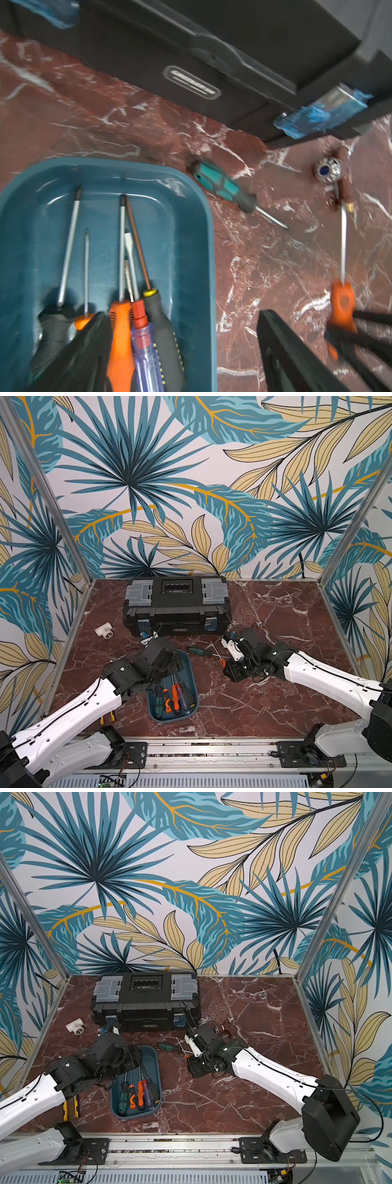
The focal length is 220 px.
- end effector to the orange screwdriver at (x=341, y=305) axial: 2.8 inches.
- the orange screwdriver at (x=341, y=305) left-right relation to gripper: Right.
